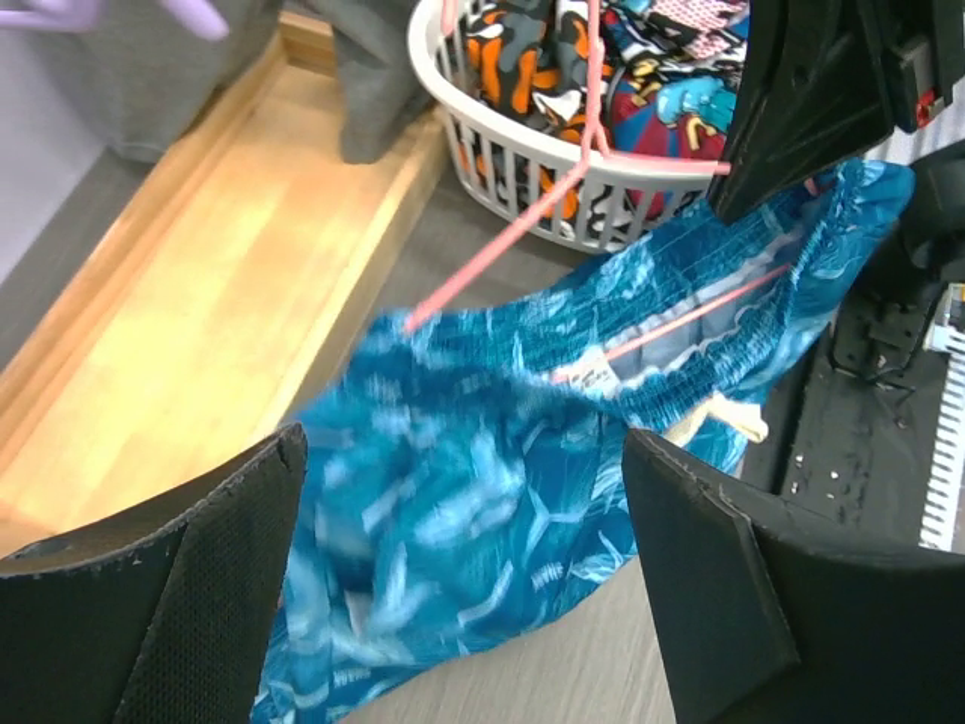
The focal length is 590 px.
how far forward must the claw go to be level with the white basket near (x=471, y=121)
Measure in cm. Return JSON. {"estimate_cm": 32.2}
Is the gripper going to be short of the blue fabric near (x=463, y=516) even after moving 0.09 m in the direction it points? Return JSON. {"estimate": false}
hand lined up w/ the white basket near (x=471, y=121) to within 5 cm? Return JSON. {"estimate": false}
